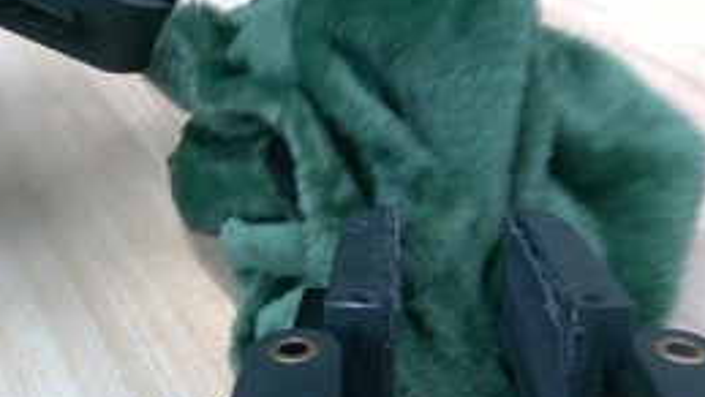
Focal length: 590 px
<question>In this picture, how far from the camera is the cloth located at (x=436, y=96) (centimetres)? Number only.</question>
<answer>12.4</answer>
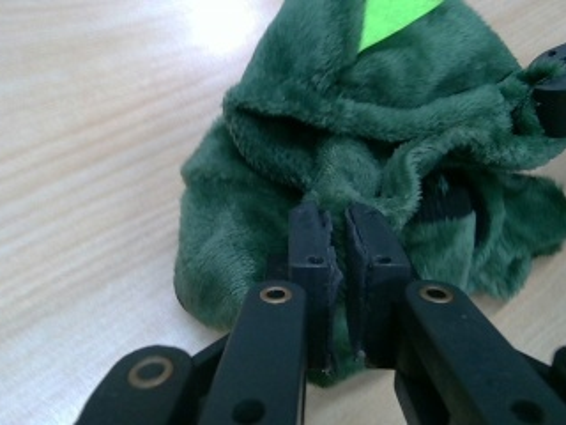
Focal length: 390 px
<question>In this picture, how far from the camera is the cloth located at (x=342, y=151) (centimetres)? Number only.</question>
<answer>11.4</answer>
